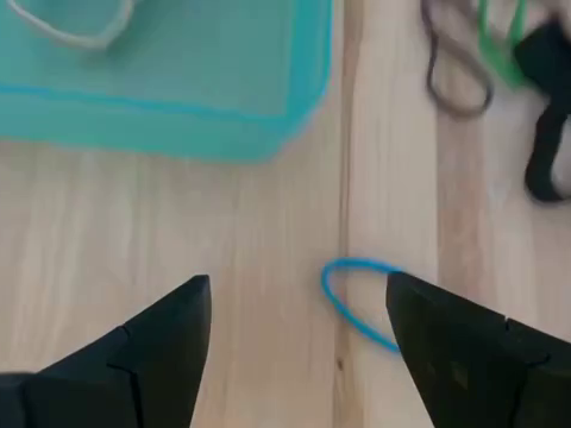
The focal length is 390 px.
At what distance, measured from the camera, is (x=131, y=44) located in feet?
0.588

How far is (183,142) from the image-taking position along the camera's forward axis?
16.0 centimetres

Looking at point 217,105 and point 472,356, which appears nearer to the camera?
point 472,356

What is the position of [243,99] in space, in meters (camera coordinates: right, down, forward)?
(-0.020, -0.054, 0.181)

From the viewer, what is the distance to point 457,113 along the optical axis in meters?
0.194

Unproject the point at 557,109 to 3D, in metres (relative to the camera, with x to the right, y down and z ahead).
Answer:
(0.123, -0.047, 0.182)

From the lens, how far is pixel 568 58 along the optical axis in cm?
18.5

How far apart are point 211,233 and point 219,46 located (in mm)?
90

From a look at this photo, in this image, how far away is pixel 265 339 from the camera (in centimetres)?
16.6

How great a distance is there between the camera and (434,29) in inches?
7.87

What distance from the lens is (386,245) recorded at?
7.05 inches

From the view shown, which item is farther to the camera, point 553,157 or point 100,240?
point 553,157

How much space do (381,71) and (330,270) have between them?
10.1 cm

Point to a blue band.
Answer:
[353, 302]

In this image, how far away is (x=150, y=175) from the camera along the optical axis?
0.171m

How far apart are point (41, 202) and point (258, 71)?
0.116m

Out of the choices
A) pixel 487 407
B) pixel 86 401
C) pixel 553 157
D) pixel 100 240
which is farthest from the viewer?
pixel 553 157

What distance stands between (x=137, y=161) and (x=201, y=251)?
2.00 inches
